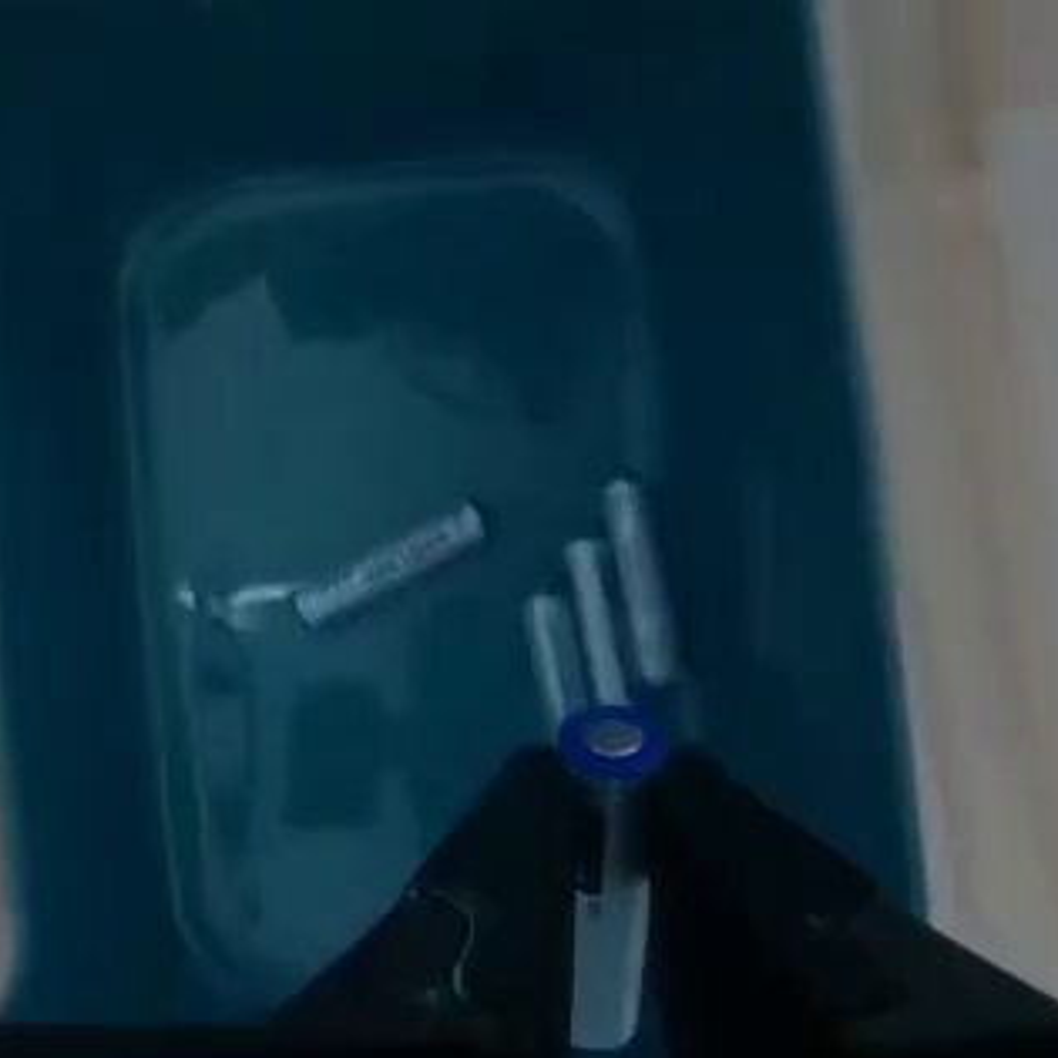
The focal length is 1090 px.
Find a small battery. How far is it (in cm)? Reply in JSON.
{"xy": [401, 559], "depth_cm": 22.9}
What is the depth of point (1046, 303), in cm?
23.9
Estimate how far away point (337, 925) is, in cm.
22.9
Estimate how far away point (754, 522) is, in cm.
20.2
